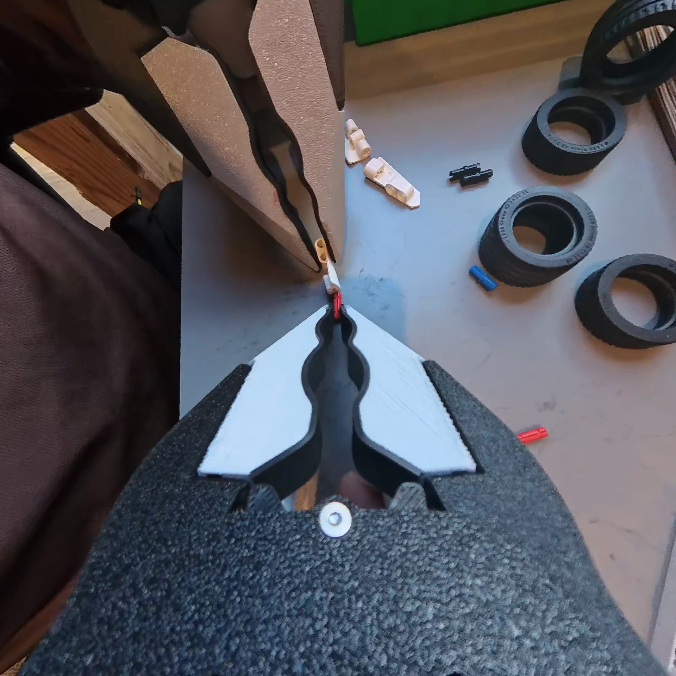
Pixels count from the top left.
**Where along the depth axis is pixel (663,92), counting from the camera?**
about 6.0 inches

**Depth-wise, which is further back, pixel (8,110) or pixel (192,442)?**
pixel (8,110)

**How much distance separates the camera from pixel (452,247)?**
about 6.1 inches

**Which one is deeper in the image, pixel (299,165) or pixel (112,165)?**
pixel (112,165)

